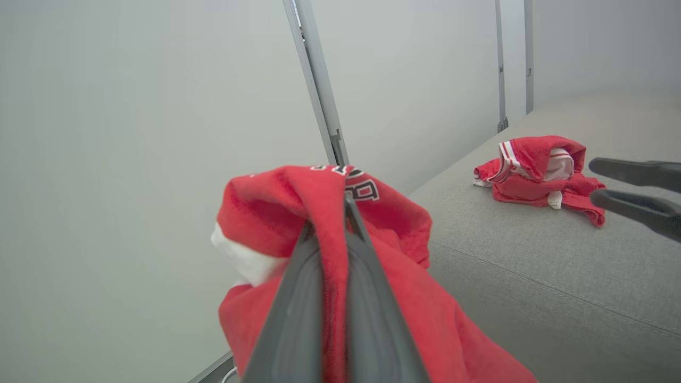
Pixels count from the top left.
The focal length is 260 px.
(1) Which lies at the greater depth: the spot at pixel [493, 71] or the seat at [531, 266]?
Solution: the spot at pixel [493, 71]
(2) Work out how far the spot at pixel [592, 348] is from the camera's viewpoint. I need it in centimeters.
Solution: 28.3 centimeters
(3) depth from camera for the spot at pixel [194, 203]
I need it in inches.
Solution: 22.4 inches
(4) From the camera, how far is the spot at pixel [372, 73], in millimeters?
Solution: 811 millimeters
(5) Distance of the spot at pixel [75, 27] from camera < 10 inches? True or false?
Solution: false
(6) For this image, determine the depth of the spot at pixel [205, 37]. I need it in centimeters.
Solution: 53.0 centimeters
